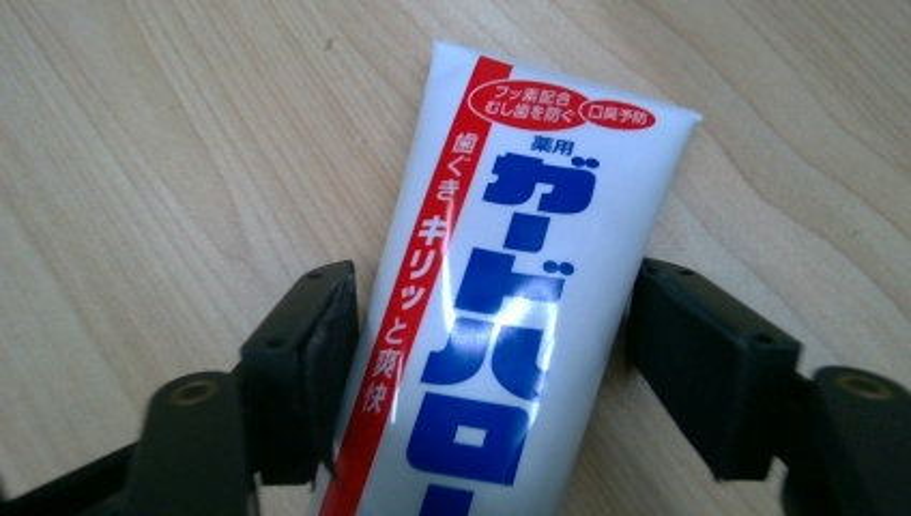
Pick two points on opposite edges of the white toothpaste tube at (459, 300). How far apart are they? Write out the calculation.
True size: about 4.2 cm
Edge pixels: (377, 278), (611, 342)
Apparent size = sqrt((611 - 377)^2 + (342 - 278)^2) = 243 px
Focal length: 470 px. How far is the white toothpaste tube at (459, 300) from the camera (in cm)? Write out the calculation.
Depth = focal length * true size / apparent size = 470 * 4.2 / 243 = 8.1 cm
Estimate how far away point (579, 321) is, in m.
0.079
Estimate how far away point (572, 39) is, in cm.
11.8
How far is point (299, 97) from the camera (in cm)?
11.6
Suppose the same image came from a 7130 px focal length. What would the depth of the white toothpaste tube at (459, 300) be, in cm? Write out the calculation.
Depth = focal length * true size / apparent size = 7130 * 4.2 / 243 = 123.2 cm
